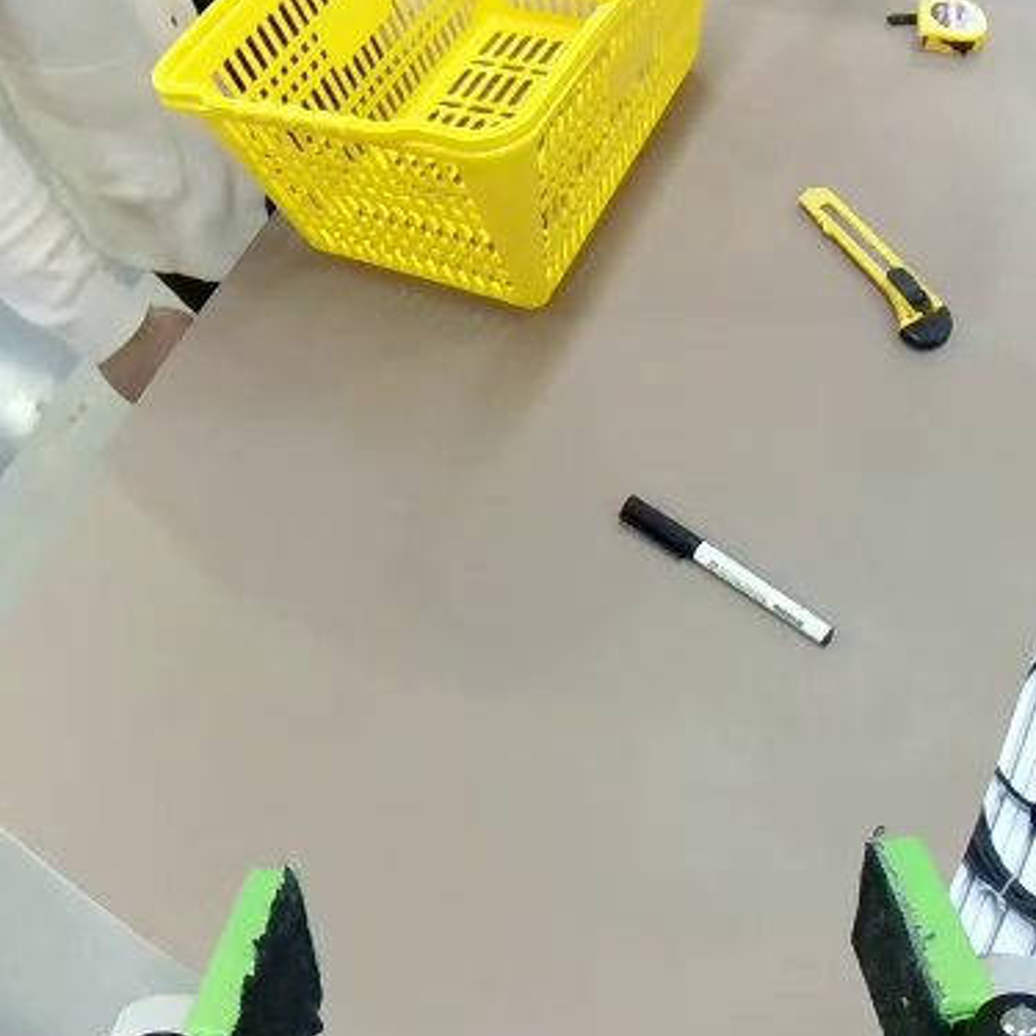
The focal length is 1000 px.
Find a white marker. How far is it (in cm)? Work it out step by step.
Location: (678, 540)
Edge pixels: (623, 505), (831, 636)
Apparent size = sqrt((831 - 623)**2 + (636 - 505)**2) = 246 px
Real size ~ 13.6 cm
Distance = focal length * real size / apparent size = 1000 * 13.6 / 246 = 55.3 cm
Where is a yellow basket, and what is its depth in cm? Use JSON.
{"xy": [446, 75], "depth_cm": 72.7}
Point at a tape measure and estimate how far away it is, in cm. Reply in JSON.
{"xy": [948, 23], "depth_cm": 67.7}
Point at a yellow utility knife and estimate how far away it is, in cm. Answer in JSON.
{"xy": [924, 319], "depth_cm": 57.8}
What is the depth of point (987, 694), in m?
0.50
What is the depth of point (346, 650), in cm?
56.3
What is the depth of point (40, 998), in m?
1.37
